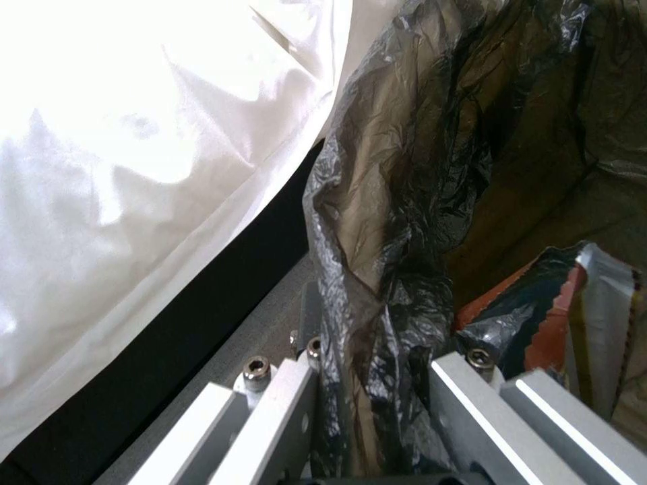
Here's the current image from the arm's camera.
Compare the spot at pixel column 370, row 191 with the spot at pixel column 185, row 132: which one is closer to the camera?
The spot at pixel column 370, row 191.
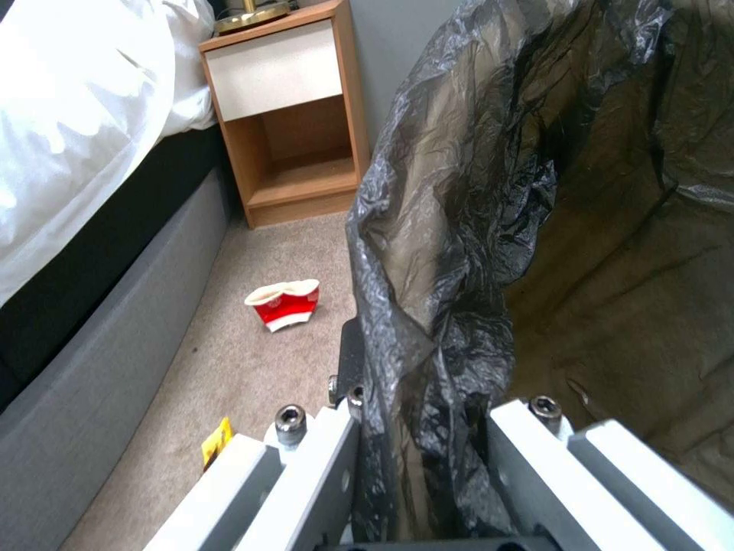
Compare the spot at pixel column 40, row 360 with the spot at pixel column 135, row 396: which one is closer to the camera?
The spot at pixel column 40, row 360.
